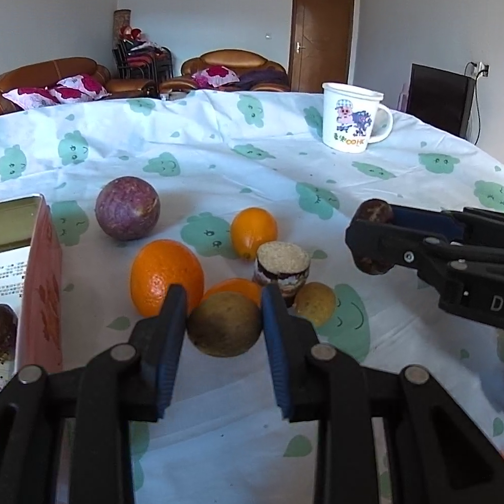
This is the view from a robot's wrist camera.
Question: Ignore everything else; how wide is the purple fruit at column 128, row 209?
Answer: 2.0 inches.

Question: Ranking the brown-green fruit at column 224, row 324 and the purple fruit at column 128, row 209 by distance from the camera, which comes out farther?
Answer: The purple fruit.

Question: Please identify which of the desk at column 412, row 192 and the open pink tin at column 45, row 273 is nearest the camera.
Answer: The open pink tin.

